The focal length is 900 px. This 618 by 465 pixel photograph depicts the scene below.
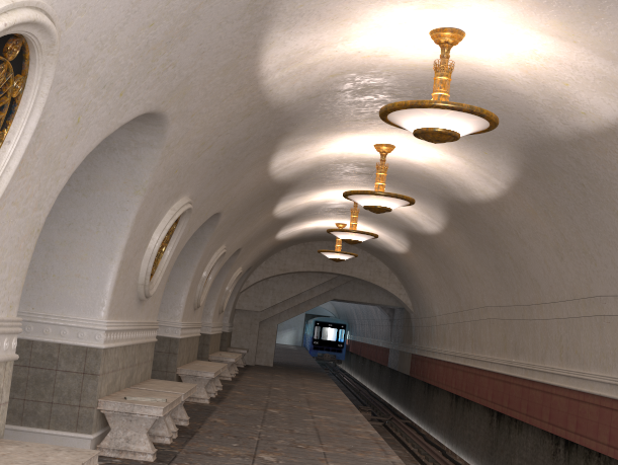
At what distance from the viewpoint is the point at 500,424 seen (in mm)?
16185

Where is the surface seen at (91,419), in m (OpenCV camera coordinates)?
(-1.97, 1.69, 8.00)

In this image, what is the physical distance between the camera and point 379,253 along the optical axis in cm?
2559

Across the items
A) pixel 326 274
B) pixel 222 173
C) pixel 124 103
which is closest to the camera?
pixel 124 103

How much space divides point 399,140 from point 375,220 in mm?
8205

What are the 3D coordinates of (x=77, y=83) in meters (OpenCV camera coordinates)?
(-1.27, -0.81, 4.89)

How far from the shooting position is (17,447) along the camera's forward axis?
5.04 meters

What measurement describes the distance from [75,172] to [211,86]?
1534mm

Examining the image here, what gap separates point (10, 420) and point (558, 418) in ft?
25.6

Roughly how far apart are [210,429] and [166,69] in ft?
19.8

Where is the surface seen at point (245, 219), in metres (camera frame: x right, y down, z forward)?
(-1.10, -0.23, 15.50)

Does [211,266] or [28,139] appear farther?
[211,266]

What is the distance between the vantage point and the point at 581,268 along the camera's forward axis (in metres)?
11.4

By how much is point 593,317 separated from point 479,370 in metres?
6.68

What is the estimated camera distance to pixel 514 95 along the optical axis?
9.00 meters

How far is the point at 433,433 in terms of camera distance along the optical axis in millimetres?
22726

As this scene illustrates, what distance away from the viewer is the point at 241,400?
50.2 feet

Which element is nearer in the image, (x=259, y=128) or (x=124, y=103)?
(x=124, y=103)

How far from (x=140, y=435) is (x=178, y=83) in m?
3.41

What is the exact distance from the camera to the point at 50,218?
8.05 m

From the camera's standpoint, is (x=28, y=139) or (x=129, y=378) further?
(x=129, y=378)

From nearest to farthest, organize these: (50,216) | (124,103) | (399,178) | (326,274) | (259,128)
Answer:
(124,103), (50,216), (259,128), (399,178), (326,274)

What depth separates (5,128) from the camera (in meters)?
4.29
